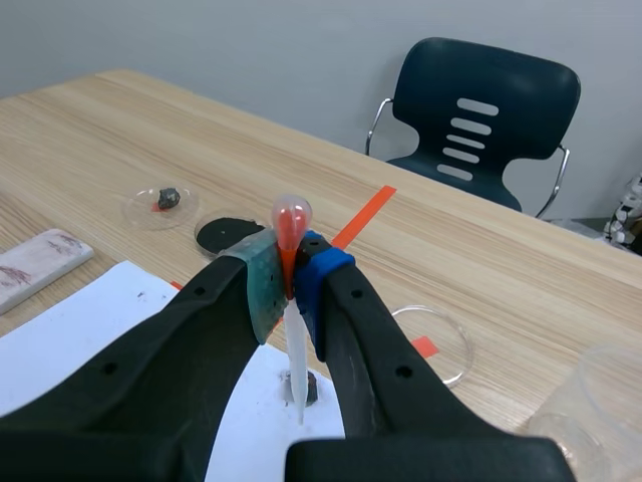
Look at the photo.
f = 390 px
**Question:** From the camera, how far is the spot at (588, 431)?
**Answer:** 0.260 m

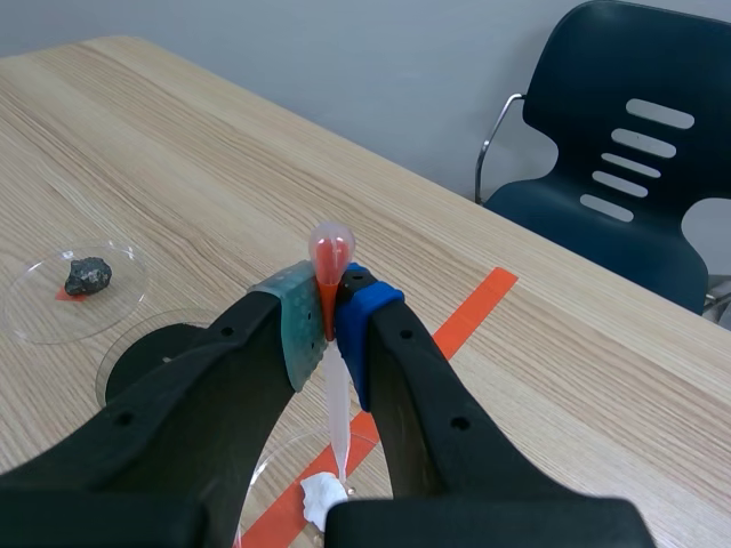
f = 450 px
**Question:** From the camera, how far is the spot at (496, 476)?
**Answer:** 0.053 m

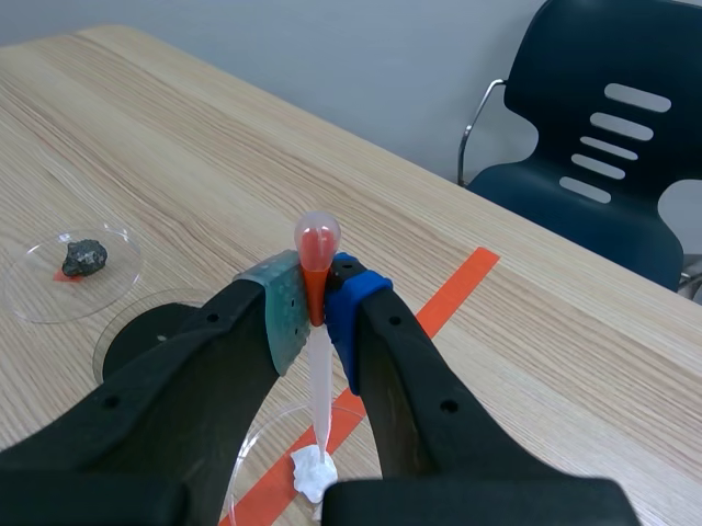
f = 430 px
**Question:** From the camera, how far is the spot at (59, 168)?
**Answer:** 0.401 m

